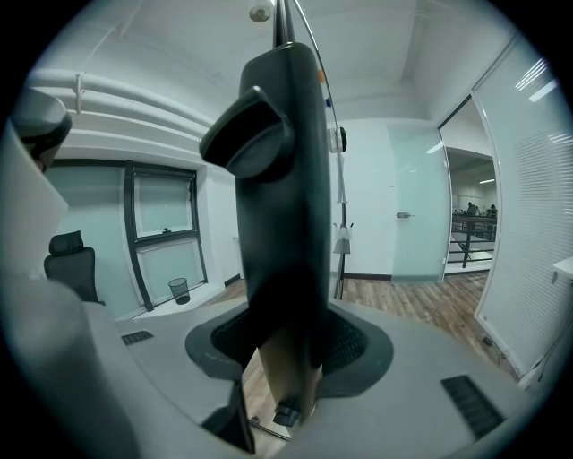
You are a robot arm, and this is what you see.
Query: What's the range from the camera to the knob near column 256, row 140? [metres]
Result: The camera is 0.060 metres from the knob near column 256, row 140.
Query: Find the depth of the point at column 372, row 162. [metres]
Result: It's 1.687 metres away.
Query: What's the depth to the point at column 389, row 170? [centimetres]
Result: That's 159.1 centimetres.
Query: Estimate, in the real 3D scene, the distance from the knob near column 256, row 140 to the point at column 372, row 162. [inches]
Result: My estimate is 88.9 inches.
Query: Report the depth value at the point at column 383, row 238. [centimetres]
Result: Somewhere near 176.1 centimetres.
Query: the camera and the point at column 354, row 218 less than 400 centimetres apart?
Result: Yep.
